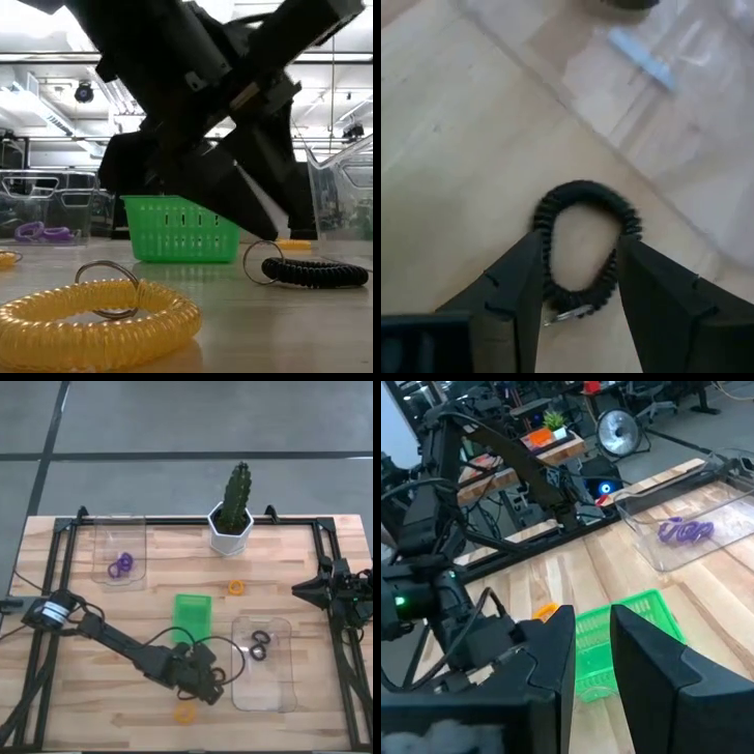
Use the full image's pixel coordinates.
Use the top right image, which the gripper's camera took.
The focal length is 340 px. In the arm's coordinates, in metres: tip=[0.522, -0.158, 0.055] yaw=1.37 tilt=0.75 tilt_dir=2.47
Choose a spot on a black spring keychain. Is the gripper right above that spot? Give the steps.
Black spring keychain: at (577, 248)
Going straight down, the gripper lands at: (551, 257)
Gap right in the image ≈ 0.011 m
Gap up in the image ≈ 0.004 m
Image right, in the arm's axes = (cos(yaw), sin(yaw)) = (cos(1.37), sin(1.37)) = (0.199, 0.980)
Image up, in the arm's axes = (-sin(yaw), cos(yaw)) = (-0.980, 0.199)
Move = gap right × image right + gap up × image up = 0.011 × (0.199, 0.980) + 0.004 × (-0.980, 0.199) = (-0.002, 0.012) m
Target = tip + move = (0.522, -0.158) + (-0.002, 0.012) = (0.520, -0.146) m
Distance to move = √((-0.002)² + 0.012²) = 0.012 m
Lined up (within 0.02 m)? 0.012 < 0.02, so yes
